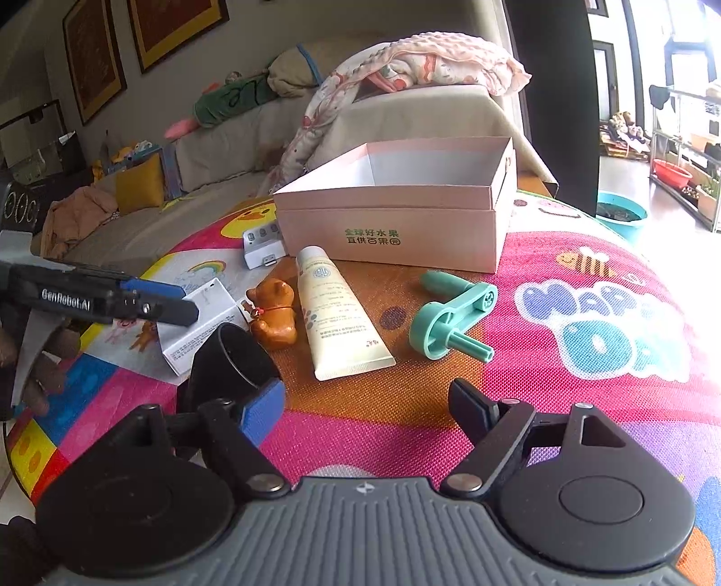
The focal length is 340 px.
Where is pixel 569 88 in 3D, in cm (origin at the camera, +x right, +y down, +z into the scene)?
(59.6, -63.1, 69.5)

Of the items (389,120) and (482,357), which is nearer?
(482,357)

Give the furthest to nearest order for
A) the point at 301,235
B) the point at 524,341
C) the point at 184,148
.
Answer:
the point at 184,148 → the point at 301,235 → the point at 524,341

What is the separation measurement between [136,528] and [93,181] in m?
2.882

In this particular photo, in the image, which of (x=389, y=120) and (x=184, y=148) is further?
(x=184, y=148)

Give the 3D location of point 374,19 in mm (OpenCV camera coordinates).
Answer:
(36, -1055, 916)

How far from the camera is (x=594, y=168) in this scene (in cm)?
83.2

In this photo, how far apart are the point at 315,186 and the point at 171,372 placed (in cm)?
23.5

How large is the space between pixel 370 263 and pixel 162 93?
189.9 centimetres

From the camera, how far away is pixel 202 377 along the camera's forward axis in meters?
0.142

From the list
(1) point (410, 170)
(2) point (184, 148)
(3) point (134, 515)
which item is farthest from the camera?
(2) point (184, 148)

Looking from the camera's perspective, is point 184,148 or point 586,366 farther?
point 184,148

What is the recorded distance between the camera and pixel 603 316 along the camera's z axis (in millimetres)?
176

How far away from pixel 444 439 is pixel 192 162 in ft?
5.264

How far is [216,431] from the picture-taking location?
0.244ft

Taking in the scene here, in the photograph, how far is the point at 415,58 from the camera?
1.428ft

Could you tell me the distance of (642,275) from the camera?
20.9 centimetres

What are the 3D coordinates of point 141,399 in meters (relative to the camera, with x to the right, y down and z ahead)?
(-0.167, 0.071, 0.204)

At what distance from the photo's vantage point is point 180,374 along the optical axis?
0.216 meters

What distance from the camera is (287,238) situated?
0.317 m

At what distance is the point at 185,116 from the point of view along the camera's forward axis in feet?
4.484

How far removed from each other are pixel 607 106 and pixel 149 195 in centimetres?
385.6

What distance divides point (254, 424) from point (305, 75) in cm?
121.8
